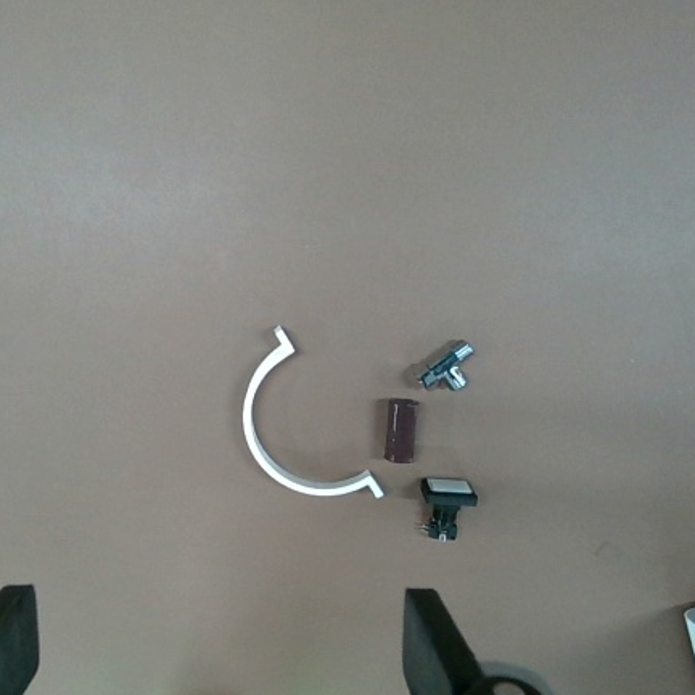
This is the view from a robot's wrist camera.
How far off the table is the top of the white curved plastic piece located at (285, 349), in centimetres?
2.3
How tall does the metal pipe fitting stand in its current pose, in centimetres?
1.9
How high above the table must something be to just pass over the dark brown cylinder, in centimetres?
2.6
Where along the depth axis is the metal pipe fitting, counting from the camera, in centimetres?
60.9
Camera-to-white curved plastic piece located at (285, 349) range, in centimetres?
61.2
